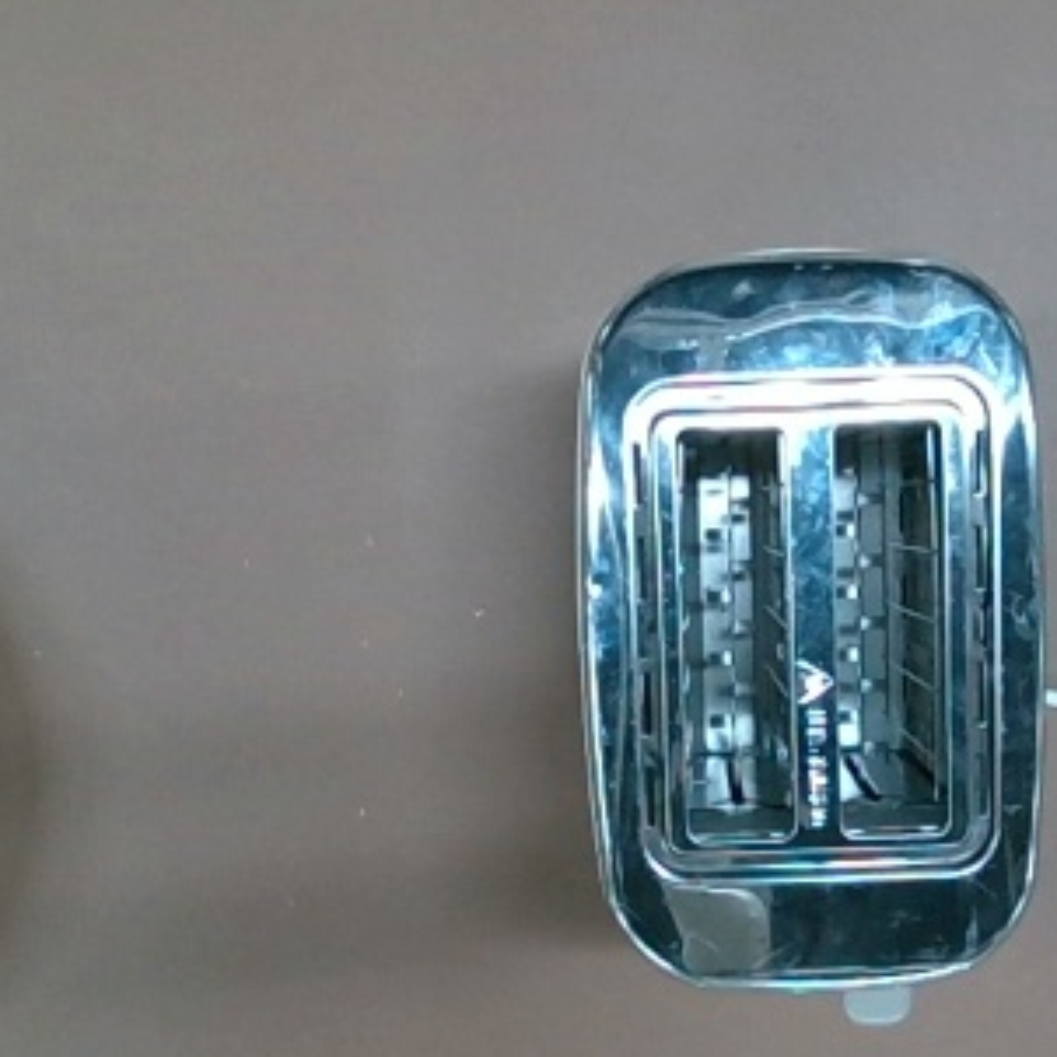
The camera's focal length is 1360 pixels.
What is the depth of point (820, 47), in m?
0.60
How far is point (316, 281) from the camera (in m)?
0.61
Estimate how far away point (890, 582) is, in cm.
54.6
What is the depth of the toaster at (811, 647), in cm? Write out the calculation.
Actual size ~ 24.6 cm
Edge pixels: (811, 253), (811, 988)
Size in the image = 988 - 253 = 735 px
Depth = focal length * actual size / size in the image = 1360 * 24.6 / 735 = 45.5 cm
